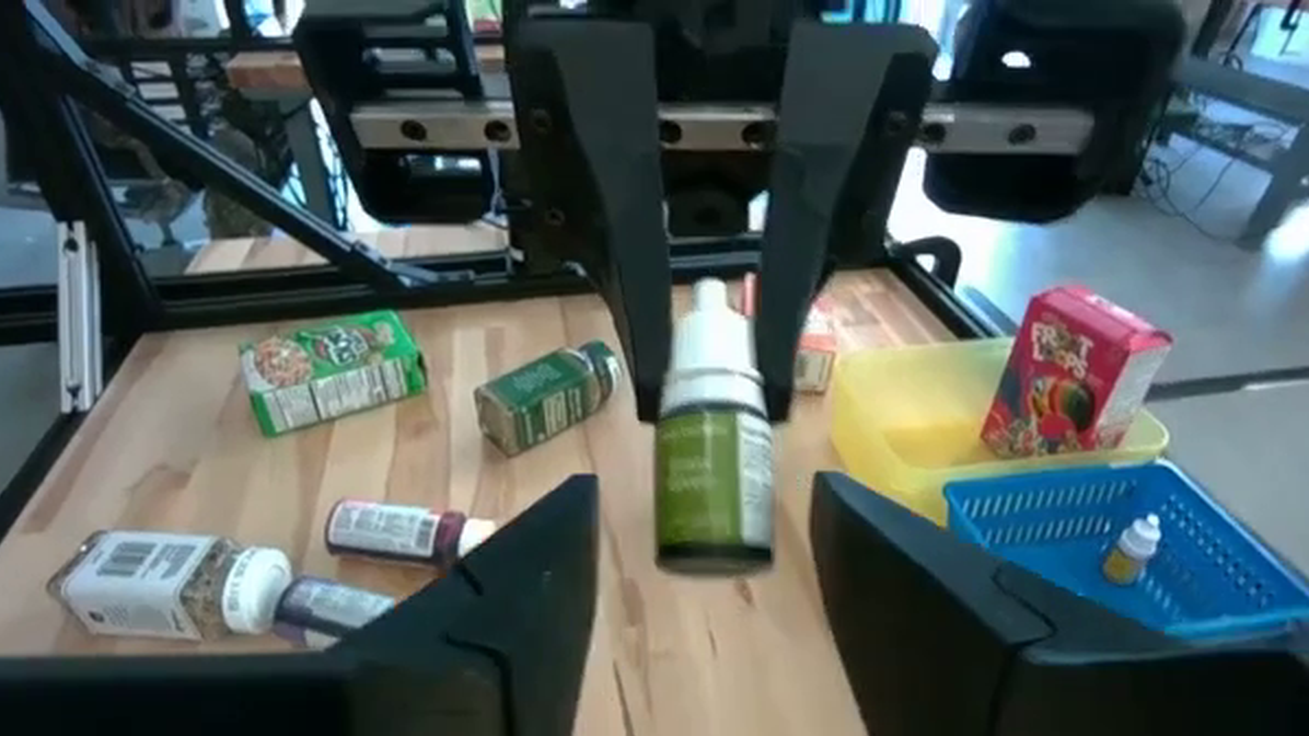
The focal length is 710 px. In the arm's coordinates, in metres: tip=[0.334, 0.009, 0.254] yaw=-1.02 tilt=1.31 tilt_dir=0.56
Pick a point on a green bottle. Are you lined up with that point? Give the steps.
Green bottle: pixel (714, 474)
Where the gripper would land, going straight down: (720, 510)
Offset right in the picture ≈ -0.001 m
Offset up in the picture ≈ -0.004 m
Picture right, in the arm's axes = (cos(yaw), sin(yaw)) = (cos(-1.02), sin(-1.02)) = (0.523, -0.852)
Picture up, in the arm's axes = (-sin(yaw), cos(yaw)) = (0.852, 0.523)
Move = offset right × picture right + offset up × picture up = -0.001 × (0.523, -0.852) + (-0.004) × (0.852, 0.523) = (-0.004, -0.001) m
New position = tip + move = (0.334, 0.009) + (-0.004, -0.001) = (0.330, 0.008) m
Distance to move = √((-0.004)² + (-0.001)²) = 0.004 m
Lined up (within 0.02 m)? 0.004 < 0.02, so yes
